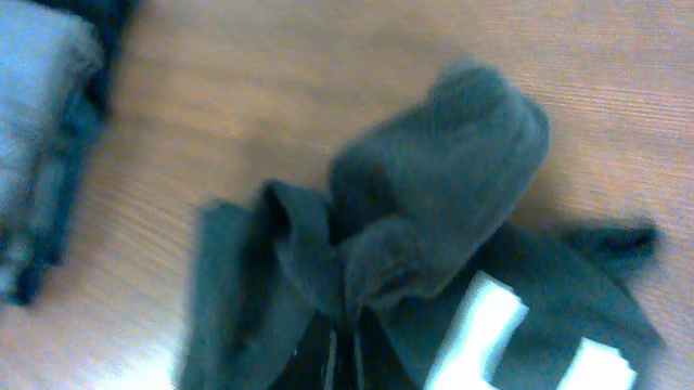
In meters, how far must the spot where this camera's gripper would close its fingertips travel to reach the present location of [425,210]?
0.093

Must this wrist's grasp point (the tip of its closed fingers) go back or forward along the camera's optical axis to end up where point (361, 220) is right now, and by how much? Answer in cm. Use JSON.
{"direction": "forward", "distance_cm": 9.1}

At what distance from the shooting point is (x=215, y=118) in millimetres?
257

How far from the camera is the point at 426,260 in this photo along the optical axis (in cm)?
16.9

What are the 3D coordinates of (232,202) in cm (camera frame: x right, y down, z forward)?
(-7.5, 0.5, 23.9)

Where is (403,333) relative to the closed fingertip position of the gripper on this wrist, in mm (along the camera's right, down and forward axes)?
(30, 34, 79)

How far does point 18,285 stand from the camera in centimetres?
29.6

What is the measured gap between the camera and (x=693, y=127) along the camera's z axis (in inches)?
5.81

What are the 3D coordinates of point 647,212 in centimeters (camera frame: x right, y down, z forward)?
(13.0, 0.8, 14.9)

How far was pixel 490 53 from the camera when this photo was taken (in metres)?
0.186

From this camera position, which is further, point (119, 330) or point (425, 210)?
point (119, 330)

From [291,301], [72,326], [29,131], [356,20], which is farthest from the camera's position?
[72,326]

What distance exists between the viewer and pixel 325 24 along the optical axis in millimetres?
232

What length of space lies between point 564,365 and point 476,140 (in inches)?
4.17

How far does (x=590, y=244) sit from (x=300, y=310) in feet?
0.467

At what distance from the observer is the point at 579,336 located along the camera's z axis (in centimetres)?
14.6

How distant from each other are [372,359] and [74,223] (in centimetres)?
34.0

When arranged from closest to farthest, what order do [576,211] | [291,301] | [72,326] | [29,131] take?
[576,211]
[291,301]
[29,131]
[72,326]

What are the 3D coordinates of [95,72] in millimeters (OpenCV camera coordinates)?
(-202, -100, 285)

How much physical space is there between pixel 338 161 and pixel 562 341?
13.6 centimetres

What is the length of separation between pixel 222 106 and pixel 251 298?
139mm

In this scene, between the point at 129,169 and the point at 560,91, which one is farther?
the point at 129,169

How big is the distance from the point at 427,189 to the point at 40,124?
0.904 feet

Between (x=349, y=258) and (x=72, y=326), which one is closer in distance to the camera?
(x=349, y=258)

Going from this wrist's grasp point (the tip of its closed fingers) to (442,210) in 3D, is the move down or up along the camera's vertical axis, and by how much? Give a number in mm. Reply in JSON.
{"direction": "up", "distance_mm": 27}

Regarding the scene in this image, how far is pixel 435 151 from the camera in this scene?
7.06 inches

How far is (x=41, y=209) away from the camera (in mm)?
291
